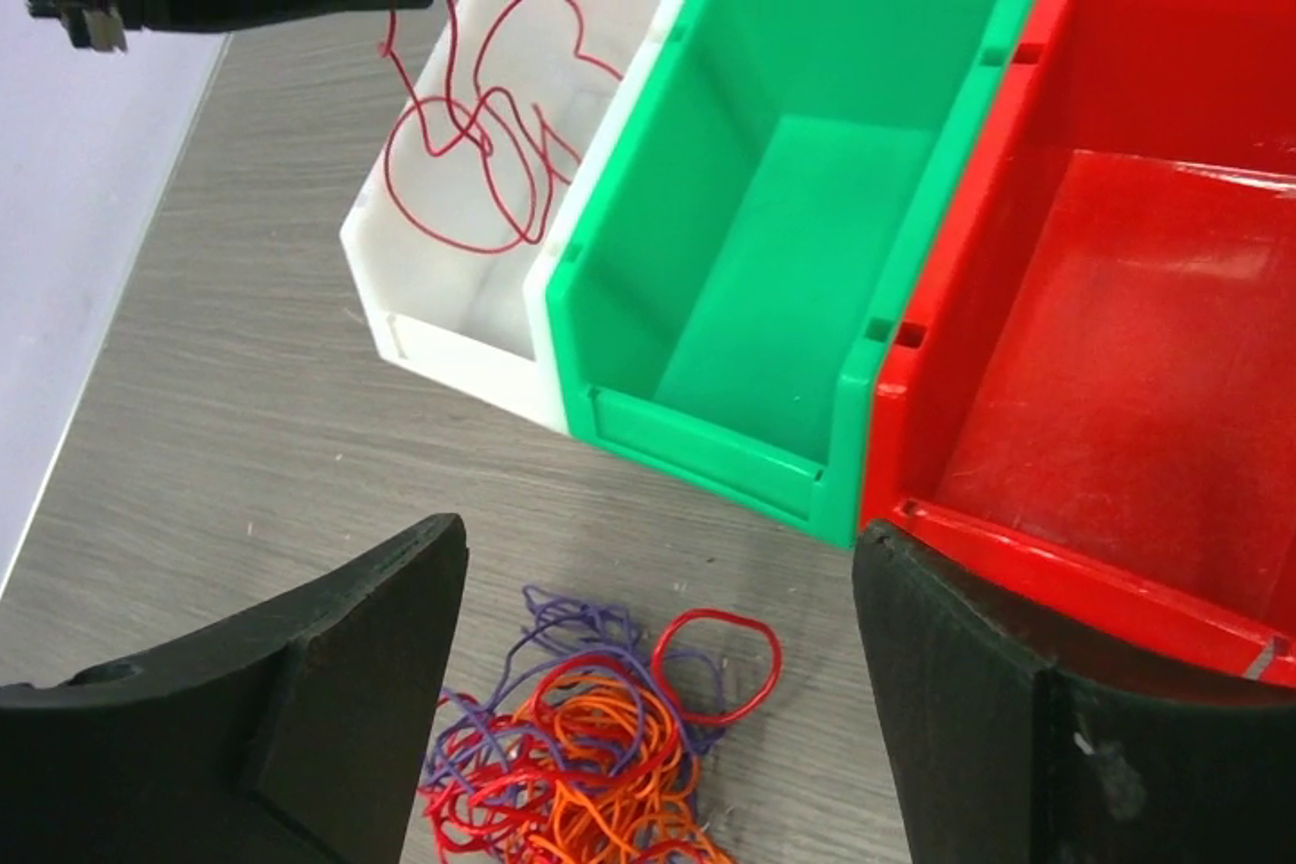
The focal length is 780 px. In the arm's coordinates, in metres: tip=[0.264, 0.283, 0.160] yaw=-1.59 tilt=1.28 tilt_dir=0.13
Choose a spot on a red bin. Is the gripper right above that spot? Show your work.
Red bin: pixel (1158, 432)
Spot straight below the gripper: (844, 627)
Error right in the image ≈ 0.106 m
Error up in the image ≈ 0.053 m
Image right, in the arm's axes = (cos(yaw), sin(yaw)) = (cos(-1.59), sin(-1.59)) = (-0.019, -1.000)
Image up, in the arm's axes = (-sin(yaw), cos(yaw)) = (1.000, -0.019)
Move = error right * image right + error up * image up = 0.106 * (-0.019, -1.000) + 0.053 * (1.000, -0.019) = (0.051, -0.107) m
New position = tip + move = (0.264, 0.283) + (0.051, -0.107) = (0.315, 0.176) m
Length of the move = sqrt(0.051^2 + (-0.107)^2) = 0.119 m
Lined up (within 0.02 m)? 0.119 >= 0.02, so no
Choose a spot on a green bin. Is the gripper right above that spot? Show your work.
Green bin: pixel (744, 252)
Spot straight below the gripper: (844, 627)
Error right in the image ≈ -0.026 m
Error up in the image ≈ 0.157 m
Image right, in the arm's axes = (cos(yaw), sin(yaw)) = (cos(-1.59), sin(-1.59)) = (-0.019, -1.000)
Image up, in the arm's axes = (-sin(yaw), cos(yaw)) = (1.000, -0.019)
Move = error right * image right + error up * image up = -0.026 * (-0.019, -1.000) + 0.157 * (1.000, -0.019) = (0.157, 0.023) m
New position = tip + move = (0.264, 0.283) + (0.157, 0.023) = (0.421, 0.306) m
Length of the move = sqrt(0.157^2 + 0.023^2) = 0.159 m
Lined up (within 0.02 m)? 0.159 >= 0.02, so no
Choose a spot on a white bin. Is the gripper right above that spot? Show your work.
White bin: pixel (452, 301)
Spot straight below the gripper: (844, 627)
Error right in the image ≈ -0.173 m
Error up in the image ≈ 0.166 m
Image right, in the arm's axes = (cos(yaw), sin(yaw)) = (cos(-1.59), sin(-1.59)) = (-0.019, -1.000)
Image up, in the arm's axes = (-sin(yaw), cos(yaw)) = (1.000, -0.019)
Move = error right * image right + error up * image up = -0.173 * (-0.019, -1.000) + 0.166 * (1.000, -0.019) = (0.169, 0.170) m
New position = tip + move = (0.264, 0.283) + (0.169, 0.170) = (0.433, 0.453) m
Length of the move = sqrt(0.169^2 + 0.170^2) = 0.240 m
Lined up (within 0.02 m)? 0.240 >= 0.02, so no
